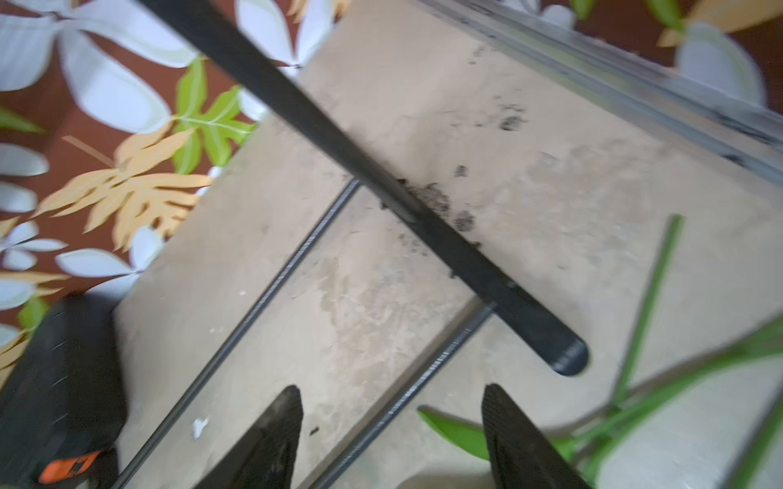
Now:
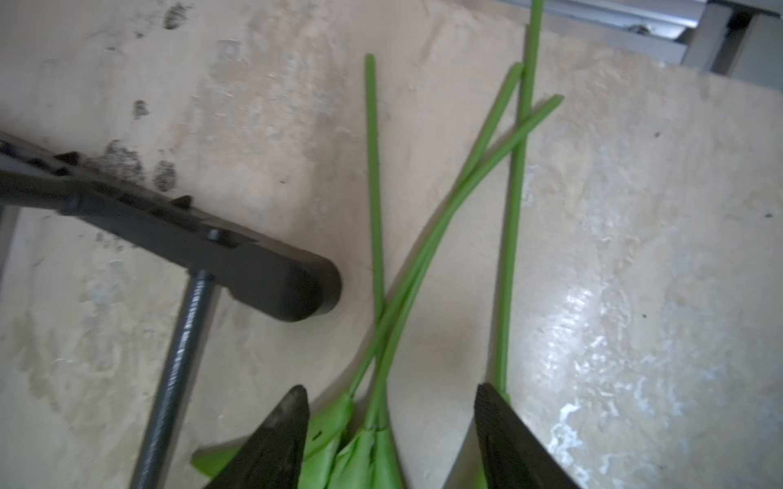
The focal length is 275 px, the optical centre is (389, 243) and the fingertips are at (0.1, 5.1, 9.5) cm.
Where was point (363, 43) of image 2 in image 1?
[673, 203]
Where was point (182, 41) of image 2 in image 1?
[510, 141]
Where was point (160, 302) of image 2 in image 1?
[430, 298]
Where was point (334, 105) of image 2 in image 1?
[628, 235]
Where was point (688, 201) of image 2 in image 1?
out of view
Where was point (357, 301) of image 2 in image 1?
[596, 380]
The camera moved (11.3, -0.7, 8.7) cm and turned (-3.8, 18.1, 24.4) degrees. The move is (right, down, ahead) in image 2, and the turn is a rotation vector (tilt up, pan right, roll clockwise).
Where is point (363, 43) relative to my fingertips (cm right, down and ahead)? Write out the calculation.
In image 1: (673, 203)
Lens distortion: small
With the camera's turn undone = (673, 203) rotated by (3.8, -18.1, -24.4) degrees = (505, 118)
Shift in x = 505 - 363 = 142 px
Pixels from centre = 505 - 389 = 116 px
Depth = (focal length · move right - pixels from centre · move ahead) / shift = (275 · 11.3 - 116 · 8.7) / 142 = (3107.5 - 1009.2) / 142 = 2098.3 / 142 = 14.8 cm
Right of the camera ≈ -1.4 cm
Down from the camera ≈ -10.1 cm
Offset = (right, down, depth) - fingertips = (-1.4, -10.1, 14.8) - (0.1, 5.1, 9.5) = (-1.5, -15.2, 5.3) cm
Would closing now pinch that exact spot? no
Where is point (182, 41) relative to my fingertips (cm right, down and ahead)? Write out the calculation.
In image 1: (510, 141)
Lens distortion: small
With the camera's turn undone = (510, 141) rotated by (3.8, -18.1, -24.4) degrees = (367, 104)
Shift in x = 367 - 182 = 185 px
Pixels from centre = 367 - 389 = -22 px
Depth = (focal length · move right - pixels from centre · move ahead) / shift = (275 · 11.3 - (-22) · 8.7) / 185 = (3107.5 - (-191.4)) / 185 = 3298.9 / 185 = 17.8 cm
Right of the camera ≈ -13.5 cm
Down from the camera ≈ -12.2 cm
Offset = (right, down, depth) - fingertips = (-13.5, -12.2, 17.8) - (0.1, 5.1, 9.5) = (-13.6, -17.3, 8.3) cm
Would closing now pinch that exact spot? no
